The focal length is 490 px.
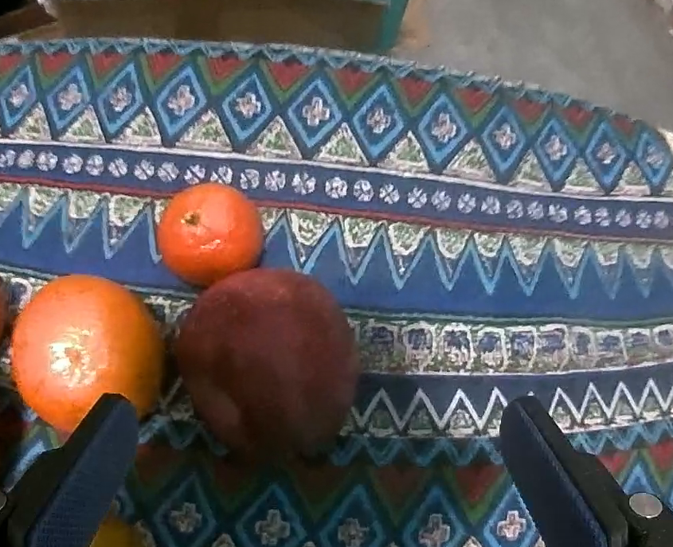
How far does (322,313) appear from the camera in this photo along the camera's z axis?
0.17 m

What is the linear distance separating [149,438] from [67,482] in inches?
5.17

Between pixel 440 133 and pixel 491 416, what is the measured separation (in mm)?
153

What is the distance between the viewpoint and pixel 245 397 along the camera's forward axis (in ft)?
0.53

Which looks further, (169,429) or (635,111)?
(635,111)

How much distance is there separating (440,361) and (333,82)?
161 millimetres

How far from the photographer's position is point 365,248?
0.25 meters

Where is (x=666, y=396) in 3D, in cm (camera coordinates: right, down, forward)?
(17.8, 6.6, 21.6)

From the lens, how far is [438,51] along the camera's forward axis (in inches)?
34.84

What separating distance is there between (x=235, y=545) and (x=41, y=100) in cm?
26.2

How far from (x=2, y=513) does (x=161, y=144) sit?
0.22m

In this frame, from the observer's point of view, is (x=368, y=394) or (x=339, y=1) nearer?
(x=368, y=394)

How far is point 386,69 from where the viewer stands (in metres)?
0.27

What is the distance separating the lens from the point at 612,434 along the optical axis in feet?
0.70

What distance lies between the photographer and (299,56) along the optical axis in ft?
0.87

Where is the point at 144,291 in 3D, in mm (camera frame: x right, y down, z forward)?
(-92, 8, 224)

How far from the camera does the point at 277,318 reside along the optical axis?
0.16 meters

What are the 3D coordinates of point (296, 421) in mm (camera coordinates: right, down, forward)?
(-13, 50, 160)

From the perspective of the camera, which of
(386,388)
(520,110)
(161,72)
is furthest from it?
(520,110)

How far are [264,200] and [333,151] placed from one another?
46 mm

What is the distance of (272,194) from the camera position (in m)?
0.25

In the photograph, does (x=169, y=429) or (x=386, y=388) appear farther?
(x=386, y=388)

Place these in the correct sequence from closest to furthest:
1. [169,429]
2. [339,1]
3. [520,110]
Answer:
[169,429]
[520,110]
[339,1]
